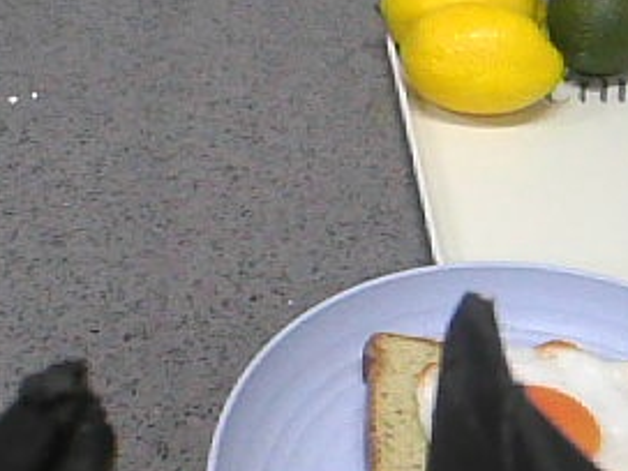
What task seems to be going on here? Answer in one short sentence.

A gripper seems to be preparing or serving a plate of food.

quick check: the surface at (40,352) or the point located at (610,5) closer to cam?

The surface at (40,352).

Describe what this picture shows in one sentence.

A fried egg on a slice of bread sits on a light blue plate on a speckled grey counter, near a white board holding yellow lemons and a dark green fruit, with dark gripper fingers in the foreground.

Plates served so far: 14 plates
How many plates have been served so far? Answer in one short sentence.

So far, 14 plates have been served.

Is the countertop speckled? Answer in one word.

Yes

